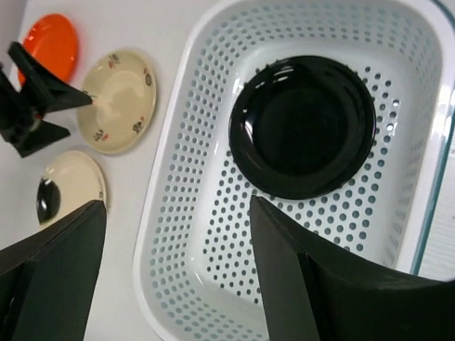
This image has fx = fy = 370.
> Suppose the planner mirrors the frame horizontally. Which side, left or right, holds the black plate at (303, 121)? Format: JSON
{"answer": "left"}
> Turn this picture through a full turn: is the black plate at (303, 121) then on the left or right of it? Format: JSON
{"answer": "right"}
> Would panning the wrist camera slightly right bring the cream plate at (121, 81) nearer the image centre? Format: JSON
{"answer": "no"}
